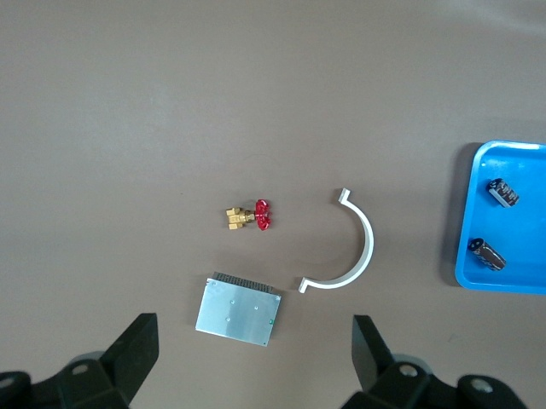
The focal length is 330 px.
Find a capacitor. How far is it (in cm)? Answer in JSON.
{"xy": [479, 246], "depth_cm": 57.8}
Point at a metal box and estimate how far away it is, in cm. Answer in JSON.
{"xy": [240, 307], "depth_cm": 57.1}
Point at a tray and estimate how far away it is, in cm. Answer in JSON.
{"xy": [514, 230], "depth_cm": 60.1}
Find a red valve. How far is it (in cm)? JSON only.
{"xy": [262, 213], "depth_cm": 54.3}
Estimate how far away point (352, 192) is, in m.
0.585
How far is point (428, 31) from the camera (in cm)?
55.3
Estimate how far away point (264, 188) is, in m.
0.580
